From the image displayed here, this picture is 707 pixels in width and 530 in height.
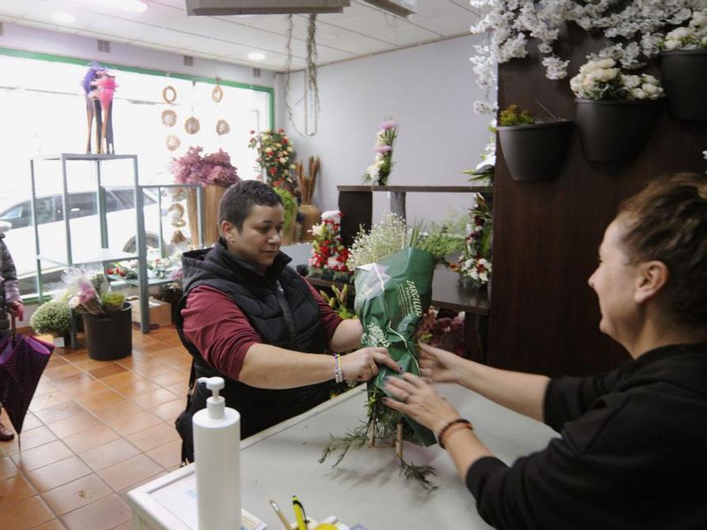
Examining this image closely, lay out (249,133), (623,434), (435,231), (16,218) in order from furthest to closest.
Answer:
1. (249,133)
2. (16,218)
3. (435,231)
4. (623,434)

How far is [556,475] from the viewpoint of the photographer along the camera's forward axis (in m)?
0.81

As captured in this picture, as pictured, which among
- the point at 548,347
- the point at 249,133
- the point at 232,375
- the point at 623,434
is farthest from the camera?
the point at 249,133

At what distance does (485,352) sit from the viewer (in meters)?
2.45

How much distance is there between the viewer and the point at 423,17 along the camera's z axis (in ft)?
15.7

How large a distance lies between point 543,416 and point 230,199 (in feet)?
3.43

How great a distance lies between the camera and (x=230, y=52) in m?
5.83

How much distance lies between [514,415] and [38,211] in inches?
199

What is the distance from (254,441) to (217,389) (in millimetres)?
437

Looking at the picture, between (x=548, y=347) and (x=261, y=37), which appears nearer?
(x=548, y=347)

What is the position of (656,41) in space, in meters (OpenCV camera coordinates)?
(0.93, -0.69, 1.74)

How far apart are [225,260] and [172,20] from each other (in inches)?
156

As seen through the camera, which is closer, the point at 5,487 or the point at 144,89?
the point at 5,487

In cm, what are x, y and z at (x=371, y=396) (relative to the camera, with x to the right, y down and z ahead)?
(4, 32, 132)

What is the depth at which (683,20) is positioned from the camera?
170 centimetres

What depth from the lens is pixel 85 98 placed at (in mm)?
4598

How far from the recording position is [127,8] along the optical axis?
4.24m

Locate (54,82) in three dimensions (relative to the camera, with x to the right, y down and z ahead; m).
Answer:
(-2.93, -1.80, 5.03)

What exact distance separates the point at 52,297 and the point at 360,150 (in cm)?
378

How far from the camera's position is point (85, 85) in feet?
15.0

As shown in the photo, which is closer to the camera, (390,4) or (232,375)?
(232,375)

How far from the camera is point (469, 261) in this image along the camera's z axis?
2660 millimetres

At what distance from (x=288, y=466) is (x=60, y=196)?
5005 millimetres
